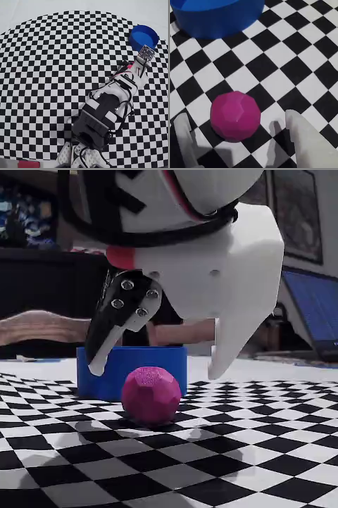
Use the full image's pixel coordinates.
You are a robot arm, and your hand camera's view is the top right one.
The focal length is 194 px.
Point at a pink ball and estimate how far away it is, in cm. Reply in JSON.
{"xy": [235, 116], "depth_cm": 10.8}
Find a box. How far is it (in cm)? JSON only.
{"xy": [217, 16], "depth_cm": 14.1}
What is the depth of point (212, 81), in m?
0.15
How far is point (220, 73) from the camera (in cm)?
15.4
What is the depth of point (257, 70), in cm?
15.6
